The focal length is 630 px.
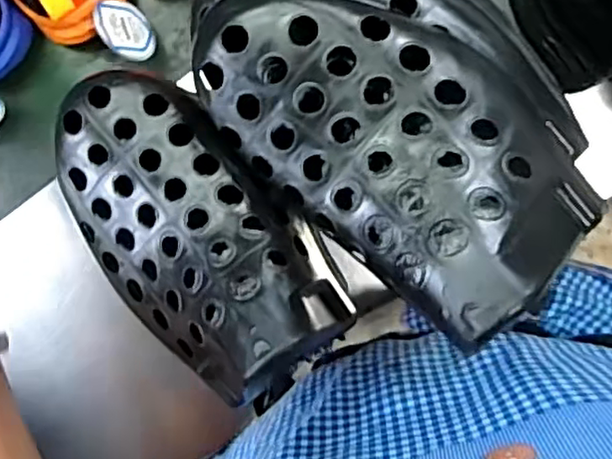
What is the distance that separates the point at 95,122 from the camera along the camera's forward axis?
0.241m

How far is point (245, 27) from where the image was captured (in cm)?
21.5

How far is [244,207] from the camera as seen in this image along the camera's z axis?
0.234m

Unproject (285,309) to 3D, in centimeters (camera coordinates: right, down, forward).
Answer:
(-0.8, 2.8, 22.0)

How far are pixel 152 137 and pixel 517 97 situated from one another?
0.130 metres

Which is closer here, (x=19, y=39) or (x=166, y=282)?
(x=166, y=282)

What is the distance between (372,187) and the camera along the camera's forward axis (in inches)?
8.33

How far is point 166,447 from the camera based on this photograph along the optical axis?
0.490 meters

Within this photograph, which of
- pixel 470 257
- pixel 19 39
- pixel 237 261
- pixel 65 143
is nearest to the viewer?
pixel 470 257

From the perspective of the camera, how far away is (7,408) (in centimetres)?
34.3

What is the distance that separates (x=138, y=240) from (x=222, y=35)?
0.280 ft

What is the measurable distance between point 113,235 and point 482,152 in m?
0.141

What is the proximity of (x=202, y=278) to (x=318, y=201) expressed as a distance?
0.051m

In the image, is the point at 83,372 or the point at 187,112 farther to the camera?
the point at 83,372

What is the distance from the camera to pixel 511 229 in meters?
0.202

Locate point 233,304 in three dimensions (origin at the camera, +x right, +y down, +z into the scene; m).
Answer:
(-0.026, 0.026, 0.218)

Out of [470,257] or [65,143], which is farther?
[65,143]

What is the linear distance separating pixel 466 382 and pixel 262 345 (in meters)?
0.147

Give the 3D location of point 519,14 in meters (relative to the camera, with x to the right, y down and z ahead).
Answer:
(0.132, -0.137, 0.435)

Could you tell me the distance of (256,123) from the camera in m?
0.223

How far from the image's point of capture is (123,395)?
47.9 centimetres

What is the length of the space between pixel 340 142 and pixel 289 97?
23mm

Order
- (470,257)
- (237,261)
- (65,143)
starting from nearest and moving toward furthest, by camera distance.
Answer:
(470,257) → (237,261) → (65,143)
